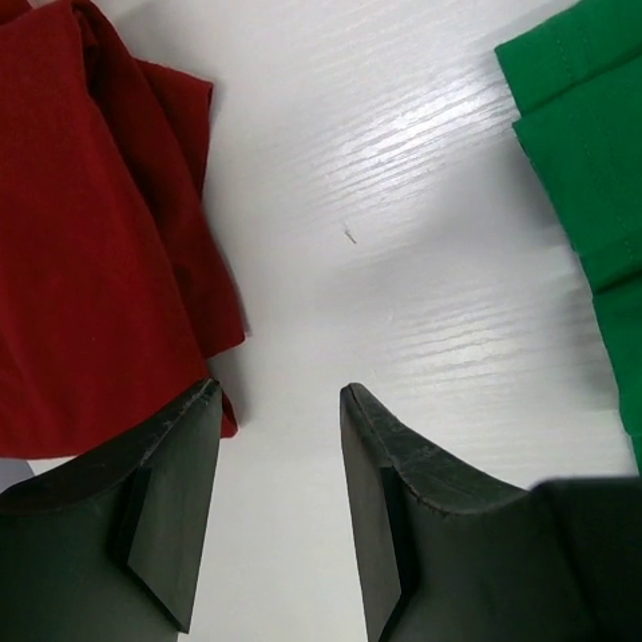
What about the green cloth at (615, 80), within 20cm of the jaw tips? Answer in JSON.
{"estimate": true}

